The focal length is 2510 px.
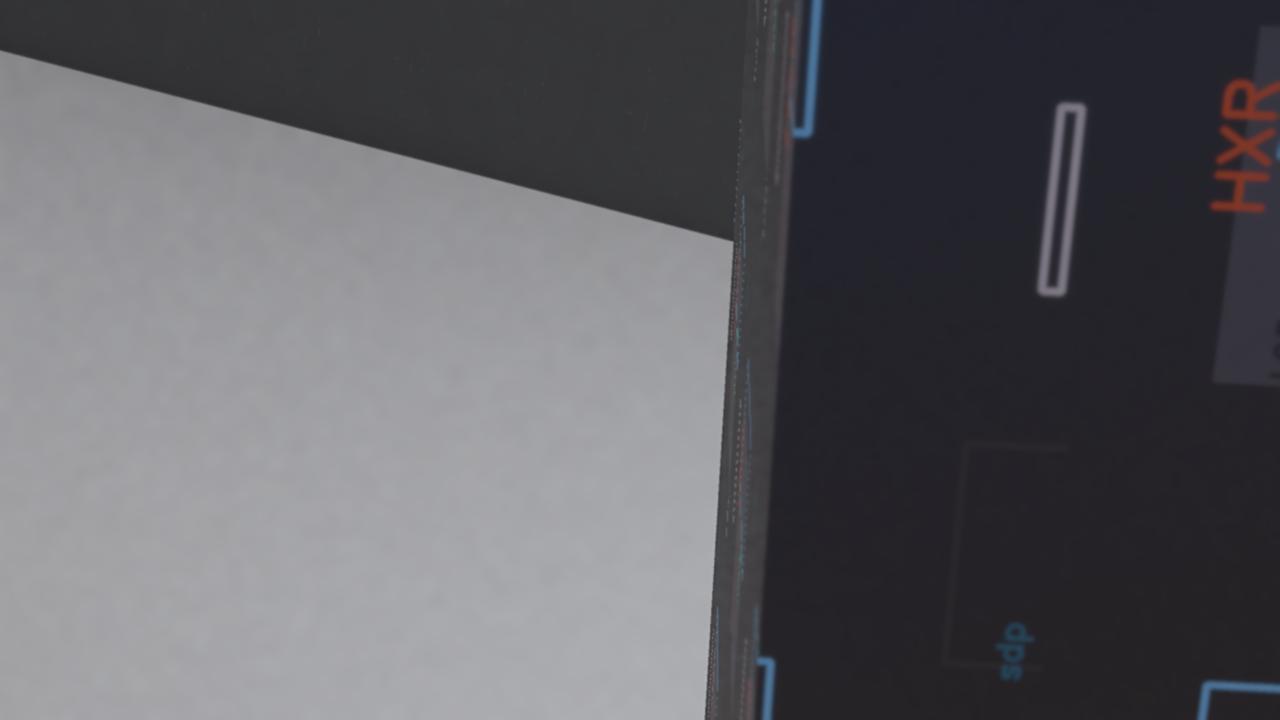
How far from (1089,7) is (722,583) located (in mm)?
178

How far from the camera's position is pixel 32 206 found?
11.596ft

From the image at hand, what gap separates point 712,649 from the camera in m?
0.418

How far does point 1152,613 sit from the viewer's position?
0.232 metres

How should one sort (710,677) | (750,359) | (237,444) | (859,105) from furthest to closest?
1. (237,444)
2. (710,677)
3. (750,359)
4. (859,105)

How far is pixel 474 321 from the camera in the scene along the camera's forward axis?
3178 mm

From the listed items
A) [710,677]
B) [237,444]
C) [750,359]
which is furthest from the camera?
[237,444]

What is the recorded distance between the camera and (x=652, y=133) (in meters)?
3.556

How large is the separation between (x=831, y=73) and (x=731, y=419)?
0.530 ft

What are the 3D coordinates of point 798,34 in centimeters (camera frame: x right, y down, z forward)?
(1.4, -2.8, 21.8)

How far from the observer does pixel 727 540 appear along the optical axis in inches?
14.21

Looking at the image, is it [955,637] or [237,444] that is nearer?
[955,637]

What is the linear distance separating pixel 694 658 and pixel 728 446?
1989mm

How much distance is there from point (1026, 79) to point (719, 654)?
173mm

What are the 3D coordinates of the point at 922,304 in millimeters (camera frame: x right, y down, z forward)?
(25, -5, 222)

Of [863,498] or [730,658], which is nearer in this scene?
[863,498]

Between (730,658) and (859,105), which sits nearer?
(859,105)

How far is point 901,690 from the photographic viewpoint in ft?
0.774

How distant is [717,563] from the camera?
414 mm

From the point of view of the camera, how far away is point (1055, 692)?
0.236 meters

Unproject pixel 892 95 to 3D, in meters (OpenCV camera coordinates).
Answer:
(0.022, -0.023, 0.216)

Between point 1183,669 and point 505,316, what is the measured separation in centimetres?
297.5

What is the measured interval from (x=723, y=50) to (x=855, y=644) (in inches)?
127.77
